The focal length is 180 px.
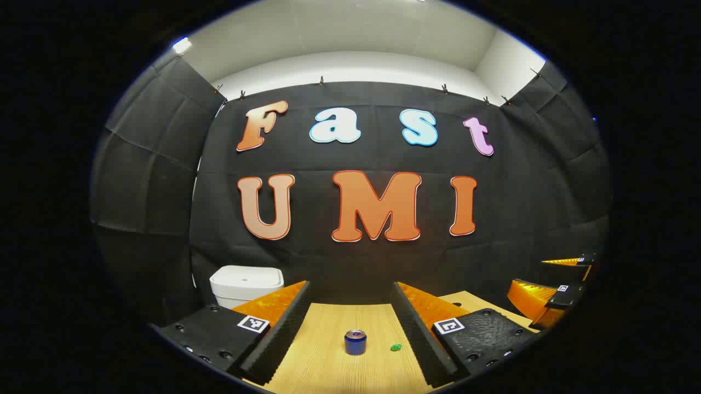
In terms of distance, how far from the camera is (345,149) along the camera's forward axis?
30.08 inches

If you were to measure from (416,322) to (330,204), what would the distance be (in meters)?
0.67

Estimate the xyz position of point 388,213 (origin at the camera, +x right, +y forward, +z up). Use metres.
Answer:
(0.156, 0.721, -0.065)

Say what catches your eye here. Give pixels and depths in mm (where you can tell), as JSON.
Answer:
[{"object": "garbage bin", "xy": [245, 284], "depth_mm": 363}, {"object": "wooden bench", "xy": [323, 361]}, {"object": "pop can", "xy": [355, 342]}, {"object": "crumpled paper", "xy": [395, 347]}]

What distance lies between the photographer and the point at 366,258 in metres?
0.72

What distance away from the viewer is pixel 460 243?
2.408ft

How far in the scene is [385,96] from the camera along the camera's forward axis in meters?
0.81

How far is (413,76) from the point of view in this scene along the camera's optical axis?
33.41 inches

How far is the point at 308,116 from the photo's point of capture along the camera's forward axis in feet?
2.70

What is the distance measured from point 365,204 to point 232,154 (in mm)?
794

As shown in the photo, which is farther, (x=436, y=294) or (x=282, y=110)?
(x=282, y=110)

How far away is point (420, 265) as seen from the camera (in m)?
0.72

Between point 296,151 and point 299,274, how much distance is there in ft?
2.15

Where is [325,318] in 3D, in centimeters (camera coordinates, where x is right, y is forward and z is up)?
(-11.6, 63.2, -61.9)

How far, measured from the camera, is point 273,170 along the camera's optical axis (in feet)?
2.50

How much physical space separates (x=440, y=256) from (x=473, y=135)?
30.73 inches
